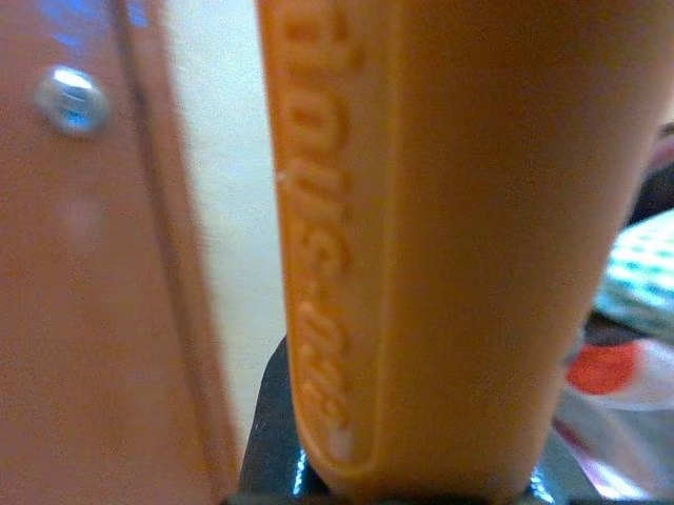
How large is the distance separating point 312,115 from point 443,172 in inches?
0.61

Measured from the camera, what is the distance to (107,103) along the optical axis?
16.07 inches

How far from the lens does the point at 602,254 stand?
4.7cm

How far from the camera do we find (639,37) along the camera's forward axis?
36 mm

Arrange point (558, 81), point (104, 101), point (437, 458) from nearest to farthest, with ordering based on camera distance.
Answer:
point (558, 81) < point (437, 458) < point (104, 101)

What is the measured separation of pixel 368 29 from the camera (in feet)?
0.122

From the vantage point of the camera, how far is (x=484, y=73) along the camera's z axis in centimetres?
3.6

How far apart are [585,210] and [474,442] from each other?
0.032 m

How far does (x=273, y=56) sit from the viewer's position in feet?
0.152

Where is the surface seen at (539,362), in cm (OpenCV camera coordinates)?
(2.3, 1.3, 5.0)

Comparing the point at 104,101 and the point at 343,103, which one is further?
the point at 104,101

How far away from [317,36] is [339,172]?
1.3 centimetres

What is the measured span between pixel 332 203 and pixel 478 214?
1.6cm

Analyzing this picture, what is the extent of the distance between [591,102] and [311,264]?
0.034 m

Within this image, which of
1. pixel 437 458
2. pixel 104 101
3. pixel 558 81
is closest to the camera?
pixel 558 81

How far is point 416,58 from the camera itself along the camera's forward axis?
0.037 m

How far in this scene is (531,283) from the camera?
0.146 feet

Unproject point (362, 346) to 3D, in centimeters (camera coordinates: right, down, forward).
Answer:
(0.3, 1.2, 5.2)

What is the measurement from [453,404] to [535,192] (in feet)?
0.089

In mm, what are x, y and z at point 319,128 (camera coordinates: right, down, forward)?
(-2, -13, 45)

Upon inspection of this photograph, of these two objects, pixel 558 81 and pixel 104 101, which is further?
pixel 104 101

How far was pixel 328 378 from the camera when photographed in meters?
0.059

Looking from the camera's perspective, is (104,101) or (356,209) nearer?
(356,209)
